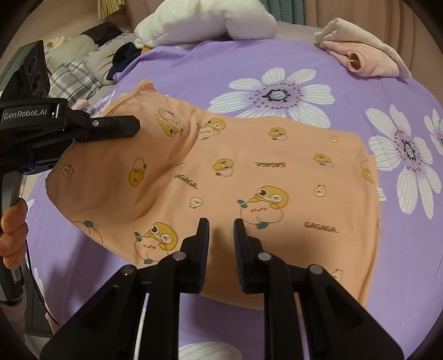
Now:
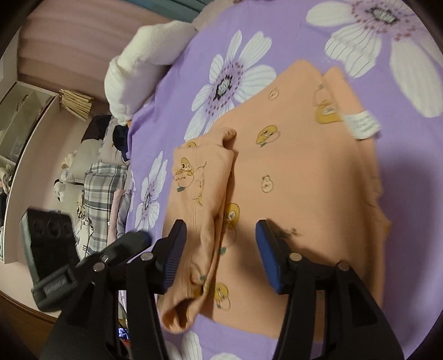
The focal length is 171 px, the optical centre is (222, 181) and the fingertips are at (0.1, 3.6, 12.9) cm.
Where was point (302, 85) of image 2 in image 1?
[355, 150]
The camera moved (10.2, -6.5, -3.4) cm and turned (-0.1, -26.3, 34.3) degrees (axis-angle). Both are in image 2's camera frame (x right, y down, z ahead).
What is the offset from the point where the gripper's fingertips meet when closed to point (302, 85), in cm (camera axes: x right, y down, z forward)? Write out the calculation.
Same point in image 1: (355, 150)
Lens distortion: too large to triangulate
Depth ≈ 11.6 cm
Right of the camera ≈ 6.8 cm
Down from the camera ≈ -8.1 cm
Offset = (right, down, depth) - fingertips = (6.8, -8.1, 11.6) - (0.1, 3.6, 12.9) = (6.7, -11.7, -1.3) cm
If I closed now, would that point be between the fingertips? no
